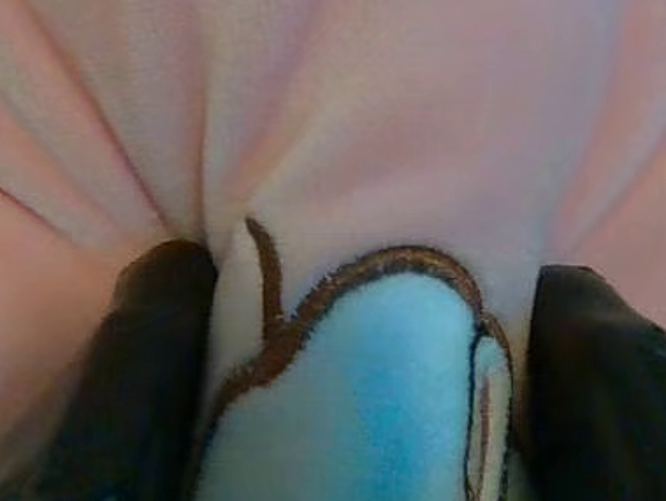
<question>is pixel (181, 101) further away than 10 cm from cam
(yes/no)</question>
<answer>No</answer>
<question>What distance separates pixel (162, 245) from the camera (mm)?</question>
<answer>91 mm</answer>
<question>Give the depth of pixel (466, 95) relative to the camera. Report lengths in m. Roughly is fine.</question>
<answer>0.08 m</answer>
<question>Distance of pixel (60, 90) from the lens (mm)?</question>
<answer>87 mm</answer>
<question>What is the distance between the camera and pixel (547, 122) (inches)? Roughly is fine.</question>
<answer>3 in</answer>
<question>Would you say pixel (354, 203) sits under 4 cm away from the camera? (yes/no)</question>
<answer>No</answer>
